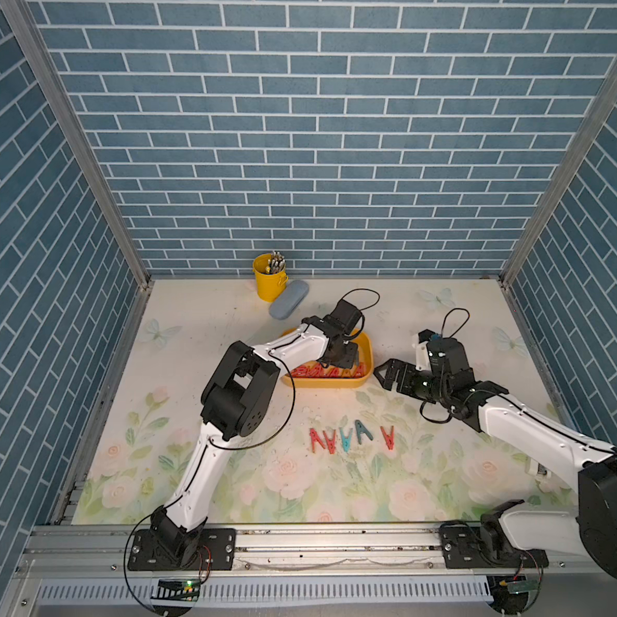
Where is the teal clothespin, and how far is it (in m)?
(361, 429), 0.906 m
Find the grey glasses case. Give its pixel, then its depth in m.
(287, 302), 1.122 m
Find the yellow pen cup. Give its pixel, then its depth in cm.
(271, 278), 110.4 cm
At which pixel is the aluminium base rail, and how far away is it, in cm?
(390, 569), 73.6 cm
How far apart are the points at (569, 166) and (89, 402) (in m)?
1.35
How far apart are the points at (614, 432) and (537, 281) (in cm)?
45.4
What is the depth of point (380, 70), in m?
0.81
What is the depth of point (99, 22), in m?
0.74
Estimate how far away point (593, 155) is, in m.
0.90
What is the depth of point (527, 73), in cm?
81.7
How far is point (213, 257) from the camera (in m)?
1.21
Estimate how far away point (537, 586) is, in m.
0.70
